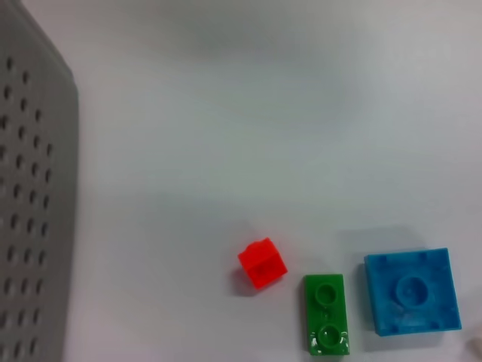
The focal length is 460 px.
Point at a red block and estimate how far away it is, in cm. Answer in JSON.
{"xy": [263, 265], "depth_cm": 18.8}
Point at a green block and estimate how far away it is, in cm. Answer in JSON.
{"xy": [327, 324], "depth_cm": 18.2}
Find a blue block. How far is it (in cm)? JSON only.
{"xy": [410, 284], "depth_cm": 18.6}
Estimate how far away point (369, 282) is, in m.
0.191
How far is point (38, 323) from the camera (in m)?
0.166
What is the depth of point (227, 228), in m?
0.205
